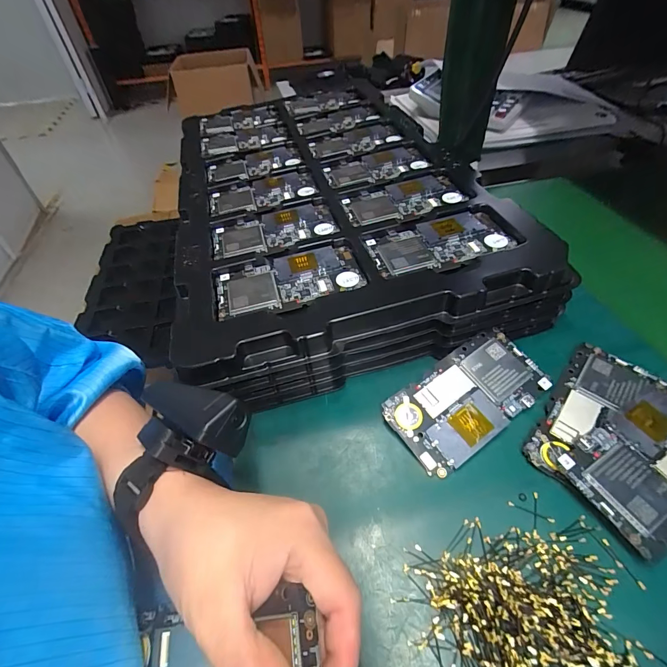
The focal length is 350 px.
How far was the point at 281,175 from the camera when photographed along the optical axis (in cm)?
44.3

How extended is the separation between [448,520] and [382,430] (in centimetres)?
7.3

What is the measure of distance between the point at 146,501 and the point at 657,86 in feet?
3.348

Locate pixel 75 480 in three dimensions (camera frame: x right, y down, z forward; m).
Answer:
(-0.136, 0.077, 0.186)

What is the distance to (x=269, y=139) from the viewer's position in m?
0.521

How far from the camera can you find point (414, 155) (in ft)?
1.455

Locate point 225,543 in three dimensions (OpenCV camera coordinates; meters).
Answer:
(-0.048, 0.092, 0.156)

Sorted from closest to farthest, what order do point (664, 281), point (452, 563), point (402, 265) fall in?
point (452, 563)
point (402, 265)
point (664, 281)

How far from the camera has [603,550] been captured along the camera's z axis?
21.4 cm

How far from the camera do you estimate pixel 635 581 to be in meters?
0.203

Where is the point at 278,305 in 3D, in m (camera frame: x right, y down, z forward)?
(-0.045, -0.024, 0.294)

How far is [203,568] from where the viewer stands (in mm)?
150

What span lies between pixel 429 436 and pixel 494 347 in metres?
0.095

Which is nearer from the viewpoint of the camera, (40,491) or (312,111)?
(40,491)

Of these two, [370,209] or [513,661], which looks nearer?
[513,661]

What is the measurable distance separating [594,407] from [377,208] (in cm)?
26.5

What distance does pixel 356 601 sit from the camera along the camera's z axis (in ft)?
0.472

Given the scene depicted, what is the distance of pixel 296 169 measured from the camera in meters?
0.447

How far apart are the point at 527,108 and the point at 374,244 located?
18.05 inches

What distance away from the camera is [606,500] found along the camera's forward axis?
0.219 m

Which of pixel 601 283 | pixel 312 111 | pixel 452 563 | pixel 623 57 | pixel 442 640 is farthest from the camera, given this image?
pixel 623 57

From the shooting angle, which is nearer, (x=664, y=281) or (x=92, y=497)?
(x=92, y=497)

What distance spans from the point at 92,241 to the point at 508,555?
215.5cm
